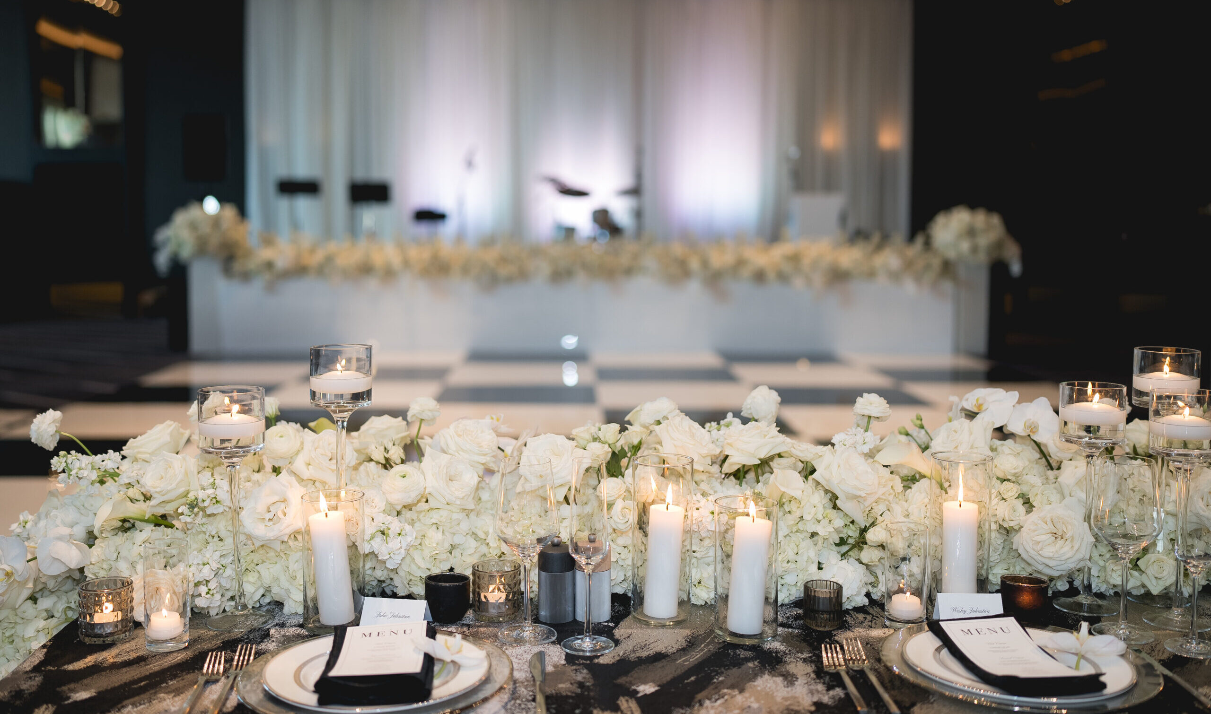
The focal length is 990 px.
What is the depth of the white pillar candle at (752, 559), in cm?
114.7
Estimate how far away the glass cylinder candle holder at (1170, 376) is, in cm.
147.7
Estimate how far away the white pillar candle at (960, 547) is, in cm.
124.7
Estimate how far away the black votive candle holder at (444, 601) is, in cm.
122.8
